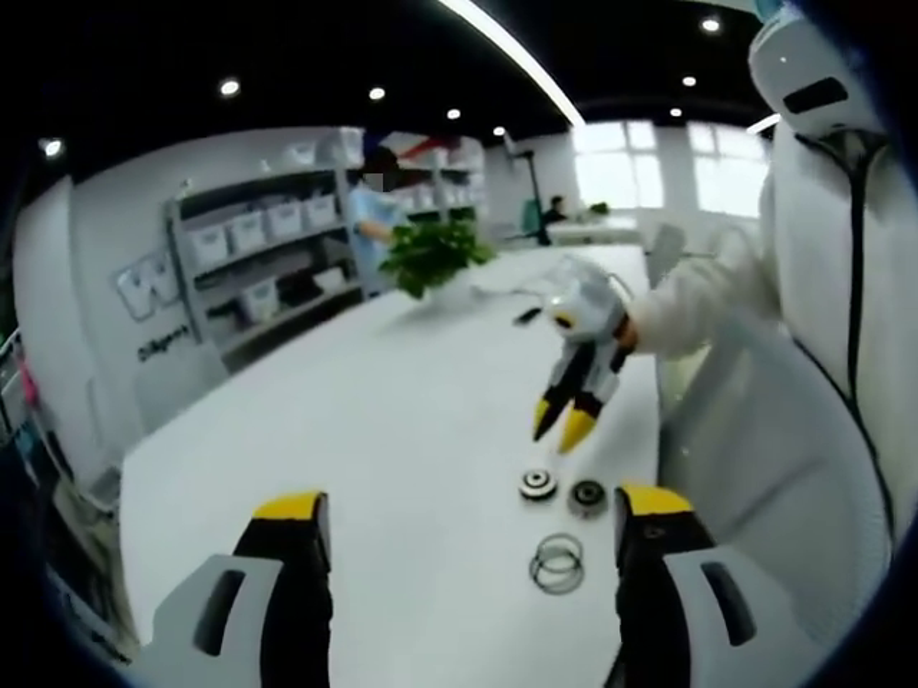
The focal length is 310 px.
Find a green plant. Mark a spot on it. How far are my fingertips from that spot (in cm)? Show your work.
Where the fingertips would meet: at (475, 493), depth ≈ 11.6 cm
Green plant: at (428, 251), depth ≈ 83.2 cm
Forward = object depth − fingertip depth = 83.2 − 11.6 = 71.6 cm
Right of the fingertips ≈ -11.3 cm
Down from the fingertips ≈ -34.1 cm
Distance = √(forward² + right² + down²) = √(71.6² + (-11.3)² + (-34.1)²) = 80.1 cm
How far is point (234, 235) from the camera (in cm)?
151.8
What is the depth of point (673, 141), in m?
3.148
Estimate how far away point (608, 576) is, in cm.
19.4
